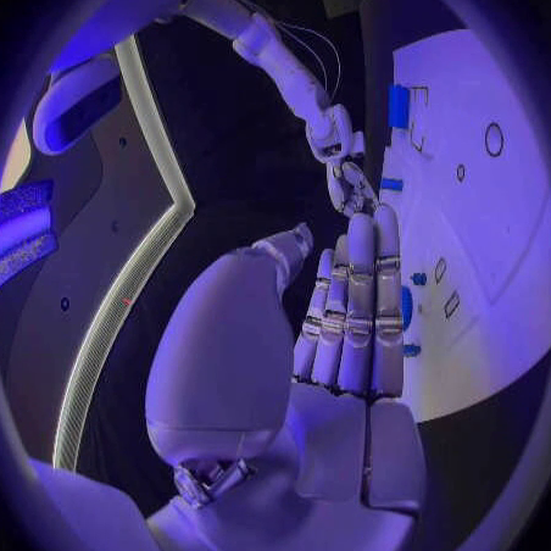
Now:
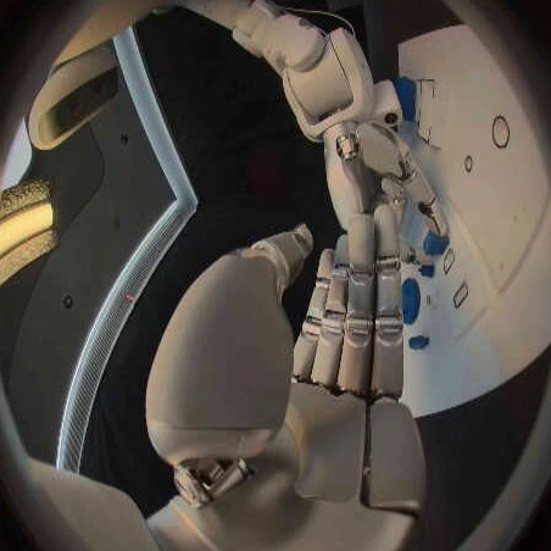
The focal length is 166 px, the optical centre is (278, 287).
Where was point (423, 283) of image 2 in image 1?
[415, 291]
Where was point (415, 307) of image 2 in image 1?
[407, 314]
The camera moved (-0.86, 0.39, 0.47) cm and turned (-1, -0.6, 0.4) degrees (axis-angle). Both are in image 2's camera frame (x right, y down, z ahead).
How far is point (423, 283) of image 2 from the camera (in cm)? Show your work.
In image 1: (415, 291)
Lens distortion: too large to triangulate
Depth by eye ≈ 18.1 cm
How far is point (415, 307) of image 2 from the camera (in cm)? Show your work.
In image 1: (407, 314)
Lens distortion: too large to triangulate
Depth by eye ≈ 18.9 cm
